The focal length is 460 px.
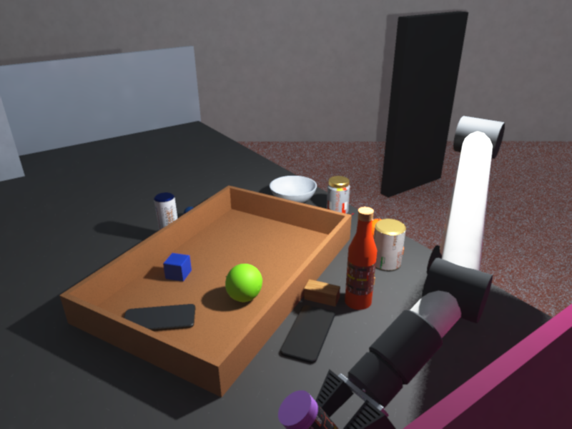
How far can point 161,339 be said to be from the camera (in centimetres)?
83.0

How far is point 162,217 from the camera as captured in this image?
1.21 metres

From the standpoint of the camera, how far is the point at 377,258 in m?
1.13

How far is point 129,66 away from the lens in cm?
195.2

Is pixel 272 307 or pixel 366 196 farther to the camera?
pixel 366 196

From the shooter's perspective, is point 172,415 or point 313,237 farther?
point 313,237

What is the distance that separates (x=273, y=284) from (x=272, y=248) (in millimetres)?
158

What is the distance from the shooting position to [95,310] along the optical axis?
900mm

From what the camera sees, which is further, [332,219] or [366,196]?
[366,196]

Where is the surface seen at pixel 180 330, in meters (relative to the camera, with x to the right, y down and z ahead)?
(-0.218, 0.240, 0.952)

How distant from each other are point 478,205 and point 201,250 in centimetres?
73.9

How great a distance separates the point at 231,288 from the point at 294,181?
608 millimetres

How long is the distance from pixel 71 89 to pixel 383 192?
1.85 metres

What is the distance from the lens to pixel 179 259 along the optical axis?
1097 millimetres

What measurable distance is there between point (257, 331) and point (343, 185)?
0.59 m

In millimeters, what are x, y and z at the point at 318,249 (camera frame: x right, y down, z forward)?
(77, 83, 1084)

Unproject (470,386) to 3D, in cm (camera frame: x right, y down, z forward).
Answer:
(18.1, 16.8, 45.0)

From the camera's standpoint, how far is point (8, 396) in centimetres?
81.4

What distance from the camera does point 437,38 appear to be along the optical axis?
2.57 metres

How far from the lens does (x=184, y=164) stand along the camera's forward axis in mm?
1746

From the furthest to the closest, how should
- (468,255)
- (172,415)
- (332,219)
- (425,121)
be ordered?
(425,121) → (332,219) → (172,415) → (468,255)

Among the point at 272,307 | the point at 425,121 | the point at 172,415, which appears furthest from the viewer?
the point at 425,121

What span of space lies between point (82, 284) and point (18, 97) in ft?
3.79
